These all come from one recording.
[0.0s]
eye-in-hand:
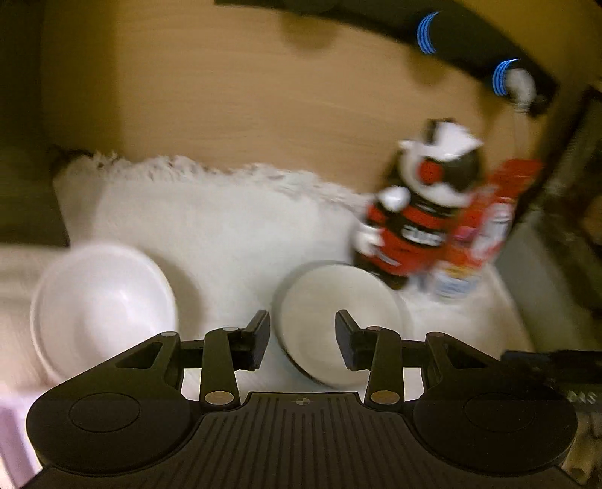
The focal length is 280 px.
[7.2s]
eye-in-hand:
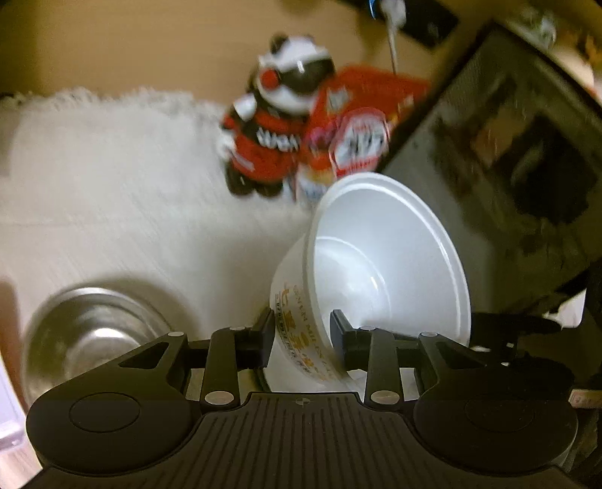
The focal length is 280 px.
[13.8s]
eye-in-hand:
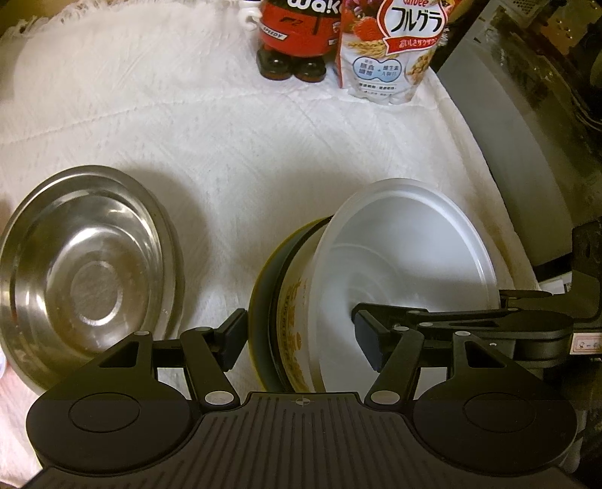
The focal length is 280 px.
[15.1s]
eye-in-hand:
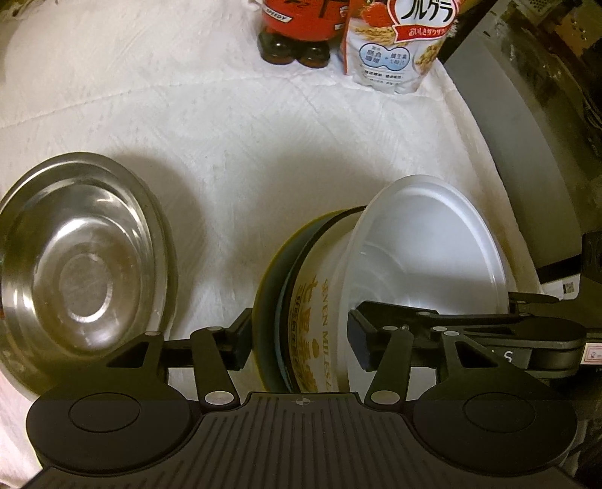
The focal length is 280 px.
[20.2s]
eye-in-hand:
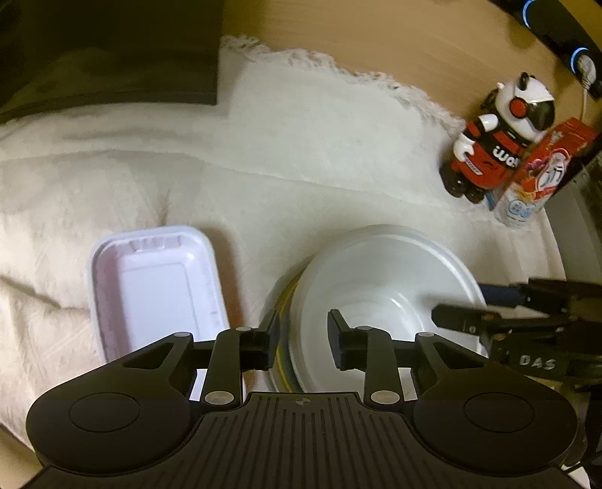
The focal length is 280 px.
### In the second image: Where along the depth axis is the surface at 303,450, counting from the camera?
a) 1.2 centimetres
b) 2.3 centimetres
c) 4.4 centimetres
c

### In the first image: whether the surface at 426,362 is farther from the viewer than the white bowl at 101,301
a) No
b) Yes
a

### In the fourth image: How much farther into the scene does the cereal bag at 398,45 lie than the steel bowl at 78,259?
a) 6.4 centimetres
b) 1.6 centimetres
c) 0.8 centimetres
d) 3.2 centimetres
a

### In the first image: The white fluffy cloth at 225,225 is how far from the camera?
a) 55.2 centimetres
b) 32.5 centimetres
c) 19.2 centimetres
b

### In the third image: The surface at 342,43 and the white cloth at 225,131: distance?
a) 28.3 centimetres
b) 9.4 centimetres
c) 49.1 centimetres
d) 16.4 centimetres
d

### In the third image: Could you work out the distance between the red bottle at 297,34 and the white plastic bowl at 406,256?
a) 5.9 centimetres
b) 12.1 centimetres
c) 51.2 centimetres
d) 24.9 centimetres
d

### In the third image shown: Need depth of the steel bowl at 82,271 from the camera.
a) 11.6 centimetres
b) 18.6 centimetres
b

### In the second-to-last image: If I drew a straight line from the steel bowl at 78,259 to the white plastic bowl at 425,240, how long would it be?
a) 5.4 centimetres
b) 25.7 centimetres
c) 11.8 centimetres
b

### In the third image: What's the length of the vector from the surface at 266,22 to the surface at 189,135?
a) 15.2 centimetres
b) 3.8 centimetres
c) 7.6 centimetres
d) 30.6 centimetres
a

